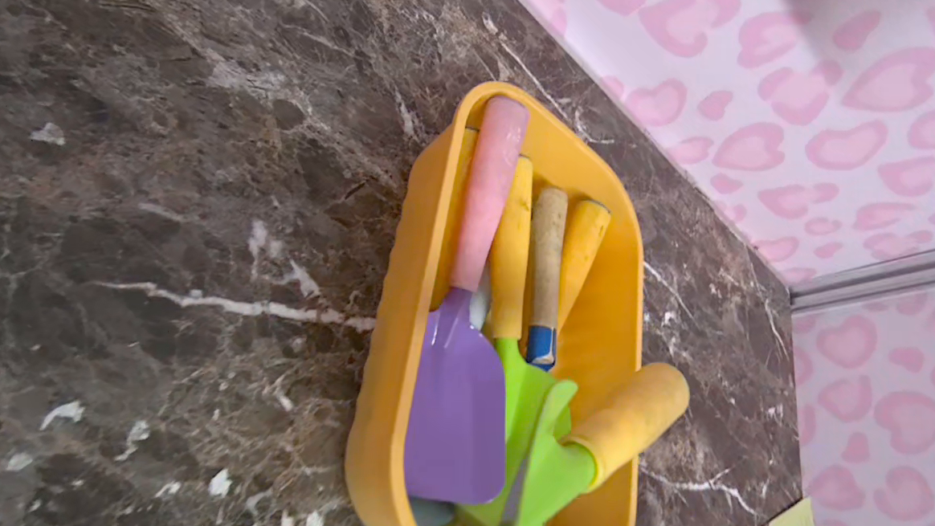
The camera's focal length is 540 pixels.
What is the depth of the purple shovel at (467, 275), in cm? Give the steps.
True span ≈ 17.8 cm
Opposite edges: (452, 502), (477, 136)
Span in pixels = √((477 - 452)² + (502 - 136)²) = 367 px
Depth = focal length × true span / span in pixels = 540 × 17.8 / 367 = 26.2 cm
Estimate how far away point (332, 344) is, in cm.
27.4
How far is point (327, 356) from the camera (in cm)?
27.1
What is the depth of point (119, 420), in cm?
20.9
